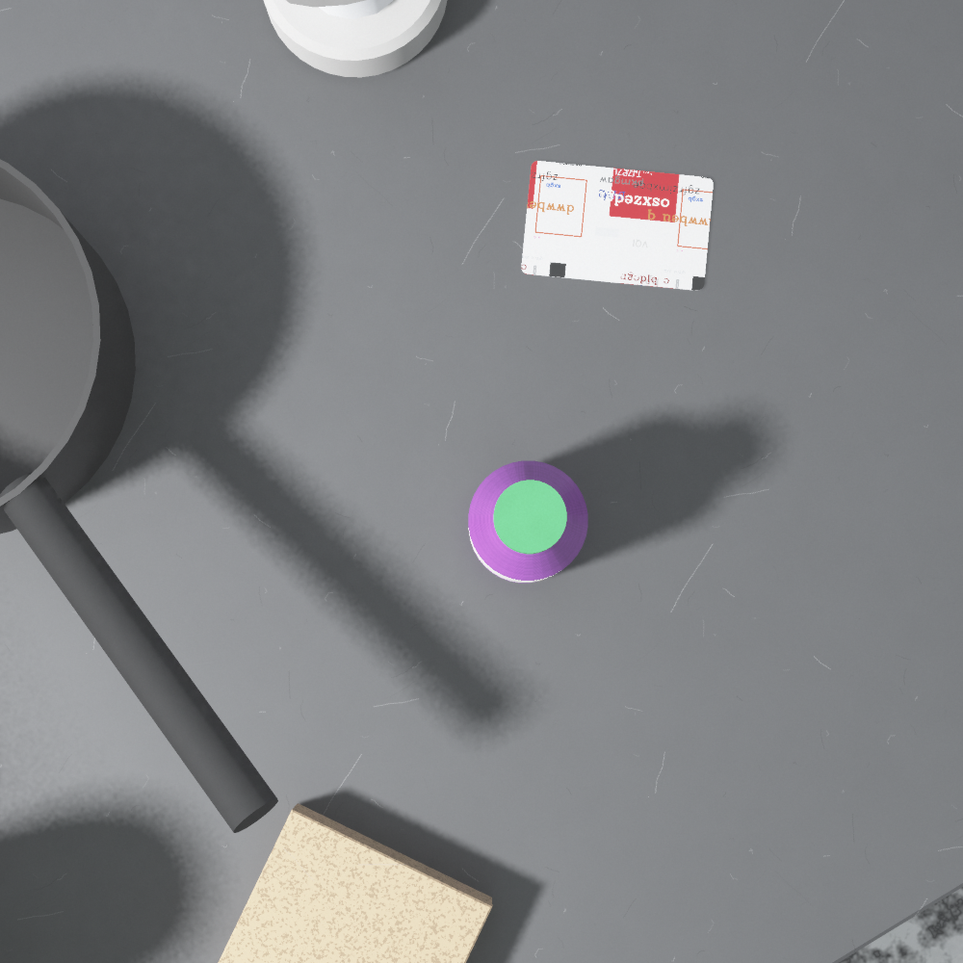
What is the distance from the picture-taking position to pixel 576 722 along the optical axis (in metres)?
0.872

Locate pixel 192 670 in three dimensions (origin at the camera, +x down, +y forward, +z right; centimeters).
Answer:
(8.7, 87.4, -13.4)

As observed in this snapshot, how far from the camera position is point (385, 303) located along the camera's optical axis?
886mm

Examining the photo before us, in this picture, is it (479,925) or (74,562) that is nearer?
(74,562)

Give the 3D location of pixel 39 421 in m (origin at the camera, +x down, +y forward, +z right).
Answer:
(-0.028, 0.878, -0.205)

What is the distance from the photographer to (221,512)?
34.61 inches

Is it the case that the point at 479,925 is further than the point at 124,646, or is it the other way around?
the point at 479,925

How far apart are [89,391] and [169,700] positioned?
0.134 m

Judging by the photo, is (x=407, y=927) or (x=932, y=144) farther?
(x=932, y=144)

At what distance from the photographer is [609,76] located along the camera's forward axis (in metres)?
0.894

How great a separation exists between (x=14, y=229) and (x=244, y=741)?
0.261 metres

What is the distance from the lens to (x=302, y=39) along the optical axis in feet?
2.823

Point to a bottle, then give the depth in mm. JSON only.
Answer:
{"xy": [527, 521], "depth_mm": 775}

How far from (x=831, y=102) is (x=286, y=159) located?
0.848ft

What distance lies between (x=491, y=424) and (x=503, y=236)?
0.291 ft

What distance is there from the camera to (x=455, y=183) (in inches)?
35.04

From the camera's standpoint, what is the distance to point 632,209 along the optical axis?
0.888m

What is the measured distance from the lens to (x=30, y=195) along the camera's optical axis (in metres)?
0.827
